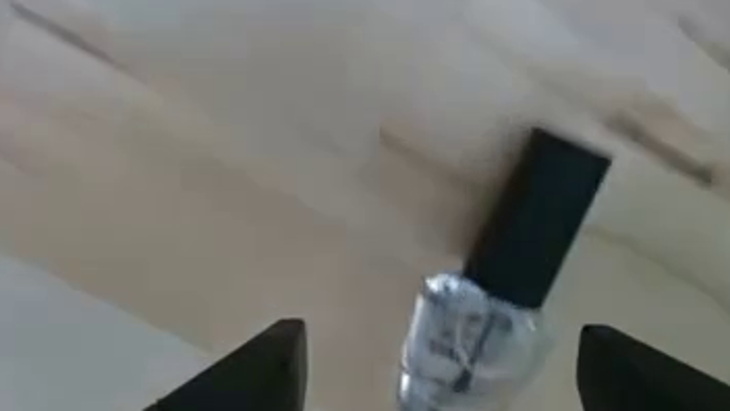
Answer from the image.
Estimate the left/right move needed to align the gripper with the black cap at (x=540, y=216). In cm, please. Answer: right by 1.9
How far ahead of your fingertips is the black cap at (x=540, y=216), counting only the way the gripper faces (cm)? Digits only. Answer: 2.2
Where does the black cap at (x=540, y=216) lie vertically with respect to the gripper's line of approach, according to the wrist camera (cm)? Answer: up by 1.6
